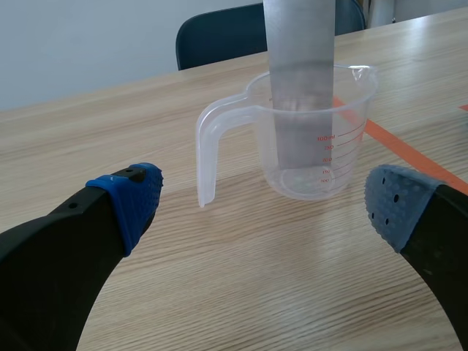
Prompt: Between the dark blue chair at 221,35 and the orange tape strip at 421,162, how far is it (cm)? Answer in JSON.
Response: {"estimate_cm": 54.4}

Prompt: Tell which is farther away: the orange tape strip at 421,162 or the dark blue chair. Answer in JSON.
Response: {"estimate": "dark blue chair"}

